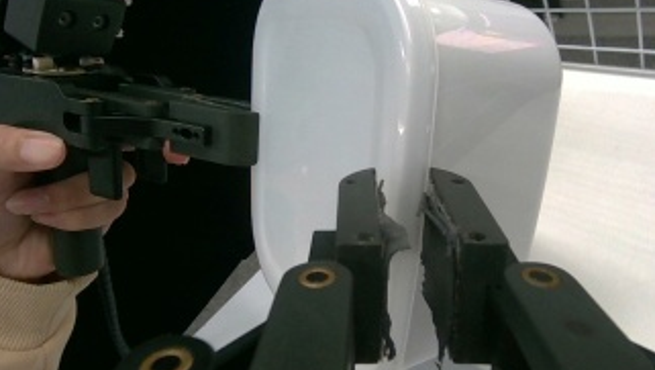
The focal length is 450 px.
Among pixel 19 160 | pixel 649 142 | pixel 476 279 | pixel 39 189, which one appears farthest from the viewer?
pixel 649 142

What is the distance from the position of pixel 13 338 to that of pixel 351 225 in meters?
0.281

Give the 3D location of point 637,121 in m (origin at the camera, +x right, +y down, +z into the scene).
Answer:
(0.269, -0.055, 0.361)

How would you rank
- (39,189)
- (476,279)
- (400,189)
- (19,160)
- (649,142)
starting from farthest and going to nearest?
(649,142) > (39,189) > (19,160) > (400,189) > (476,279)

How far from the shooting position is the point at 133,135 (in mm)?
216

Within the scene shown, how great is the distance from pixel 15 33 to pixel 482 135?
219 mm

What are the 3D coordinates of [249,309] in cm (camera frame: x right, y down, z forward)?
(-9.4, 15.3, 55.6)

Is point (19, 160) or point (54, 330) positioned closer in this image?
point (19, 160)

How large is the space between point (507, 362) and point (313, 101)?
13.2 centimetres

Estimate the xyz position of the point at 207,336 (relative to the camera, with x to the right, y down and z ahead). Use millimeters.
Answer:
(-147, 187, 563)

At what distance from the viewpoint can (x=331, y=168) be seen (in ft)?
0.575

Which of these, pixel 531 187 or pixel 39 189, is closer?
pixel 531 187

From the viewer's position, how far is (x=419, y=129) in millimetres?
118

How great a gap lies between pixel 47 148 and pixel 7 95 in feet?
0.113

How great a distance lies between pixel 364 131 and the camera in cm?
15.4

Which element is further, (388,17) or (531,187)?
(531,187)

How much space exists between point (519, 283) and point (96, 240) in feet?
0.846

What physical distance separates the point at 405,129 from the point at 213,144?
123 millimetres

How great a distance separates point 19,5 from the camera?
214 millimetres

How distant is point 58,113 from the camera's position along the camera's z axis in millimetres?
209

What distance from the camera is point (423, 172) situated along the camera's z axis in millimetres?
120

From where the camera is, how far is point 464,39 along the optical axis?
5.64 inches

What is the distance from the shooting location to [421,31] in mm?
118
